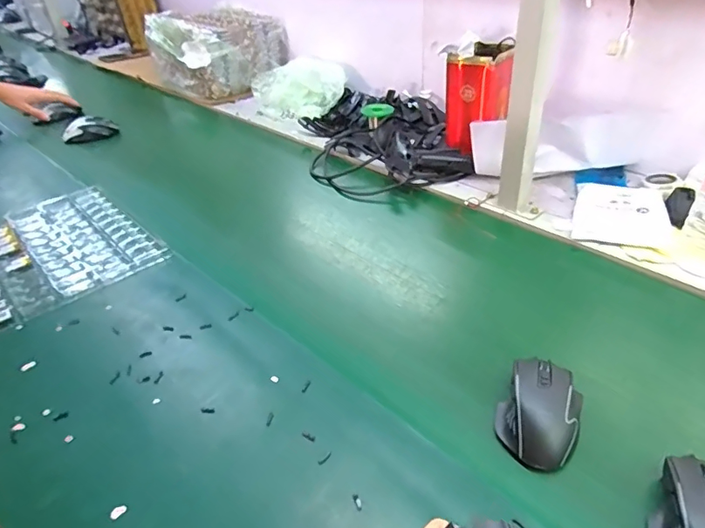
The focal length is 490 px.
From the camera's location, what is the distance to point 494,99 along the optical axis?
2.779 ft

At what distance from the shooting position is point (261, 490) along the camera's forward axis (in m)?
0.42

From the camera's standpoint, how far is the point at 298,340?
1.886ft

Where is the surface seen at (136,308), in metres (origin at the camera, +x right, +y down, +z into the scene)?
(-0.276, 0.057, 0.650)

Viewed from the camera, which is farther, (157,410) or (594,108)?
(594,108)

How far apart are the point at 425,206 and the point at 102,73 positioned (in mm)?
1360

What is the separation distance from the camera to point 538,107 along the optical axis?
68.5 cm

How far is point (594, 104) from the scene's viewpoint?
0.87 meters

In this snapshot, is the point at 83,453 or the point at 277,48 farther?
the point at 277,48

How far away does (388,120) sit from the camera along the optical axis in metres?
1.01

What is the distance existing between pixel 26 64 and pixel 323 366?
196.2 centimetres

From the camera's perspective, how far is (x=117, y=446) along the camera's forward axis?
1.554ft

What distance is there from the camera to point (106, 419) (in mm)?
502

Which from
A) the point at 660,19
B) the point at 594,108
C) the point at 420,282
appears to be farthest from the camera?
the point at 594,108

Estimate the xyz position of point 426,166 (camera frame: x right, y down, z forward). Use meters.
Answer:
(0.135, -0.176, 0.876)

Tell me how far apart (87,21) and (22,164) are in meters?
1.11

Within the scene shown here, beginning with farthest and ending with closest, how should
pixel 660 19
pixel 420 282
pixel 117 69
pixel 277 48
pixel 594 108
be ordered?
pixel 117 69, pixel 277 48, pixel 594 108, pixel 660 19, pixel 420 282

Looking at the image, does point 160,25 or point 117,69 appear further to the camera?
point 117,69

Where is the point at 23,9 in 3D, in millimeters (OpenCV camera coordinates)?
(-1461, -1138, 2284)

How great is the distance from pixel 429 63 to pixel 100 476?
3.187 feet

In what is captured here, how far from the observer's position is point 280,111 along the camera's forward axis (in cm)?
121.9

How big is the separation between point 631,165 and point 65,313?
91.4cm

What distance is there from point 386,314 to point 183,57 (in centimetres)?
101.1
